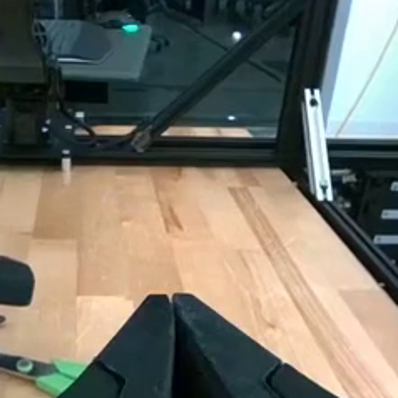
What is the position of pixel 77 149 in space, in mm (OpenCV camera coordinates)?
(-165, -66, 720)

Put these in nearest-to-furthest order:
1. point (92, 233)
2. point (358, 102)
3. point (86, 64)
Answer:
1. point (92, 233)
2. point (86, 64)
3. point (358, 102)

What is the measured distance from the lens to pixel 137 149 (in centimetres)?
73.4

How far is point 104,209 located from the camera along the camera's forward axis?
609mm

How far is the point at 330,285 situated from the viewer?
1.700 feet

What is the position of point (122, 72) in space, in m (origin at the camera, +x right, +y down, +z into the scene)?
(-0.141, -0.227, 0.981)

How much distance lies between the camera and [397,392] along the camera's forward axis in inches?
15.57

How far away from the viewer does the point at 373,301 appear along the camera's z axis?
500 mm

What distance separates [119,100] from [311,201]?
0.445 metres

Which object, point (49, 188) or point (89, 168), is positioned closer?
point (49, 188)

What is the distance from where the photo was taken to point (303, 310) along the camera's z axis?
47.5 cm

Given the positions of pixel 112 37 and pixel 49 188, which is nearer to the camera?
pixel 49 188

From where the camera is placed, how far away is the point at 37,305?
43.4 centimetres

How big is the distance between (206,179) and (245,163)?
7.9 cm

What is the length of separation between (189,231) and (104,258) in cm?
10.9

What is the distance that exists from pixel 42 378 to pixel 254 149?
0.513 meters

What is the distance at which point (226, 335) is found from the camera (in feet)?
0.276

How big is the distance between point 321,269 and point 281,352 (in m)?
0.144

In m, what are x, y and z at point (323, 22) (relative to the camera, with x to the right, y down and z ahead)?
(0.148, -0.215, 0.703)

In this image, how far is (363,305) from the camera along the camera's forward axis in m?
0.495

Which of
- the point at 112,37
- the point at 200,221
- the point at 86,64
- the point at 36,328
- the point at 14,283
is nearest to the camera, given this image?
the point at 14,283

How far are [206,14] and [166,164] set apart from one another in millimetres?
3149

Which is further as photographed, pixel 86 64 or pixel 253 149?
pixel 86 64
